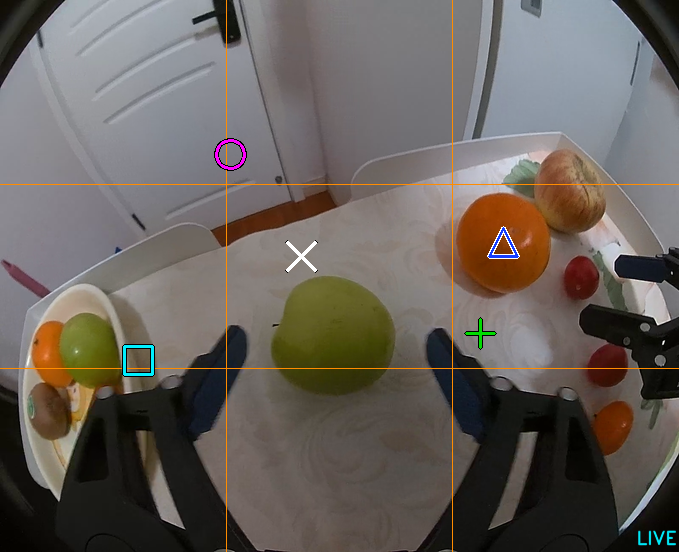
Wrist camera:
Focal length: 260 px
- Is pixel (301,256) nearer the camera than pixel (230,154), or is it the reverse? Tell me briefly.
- Pixel (301,256), it seems.
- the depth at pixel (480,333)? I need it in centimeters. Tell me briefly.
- Looks like 13 centimetres.
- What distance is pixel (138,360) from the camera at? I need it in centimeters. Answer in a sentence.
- It's about 13 centimetres away.
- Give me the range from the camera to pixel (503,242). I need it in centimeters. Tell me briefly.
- 12 centimetres.
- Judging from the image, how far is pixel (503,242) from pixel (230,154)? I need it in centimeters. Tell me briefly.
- Approximately 107 centimetres.
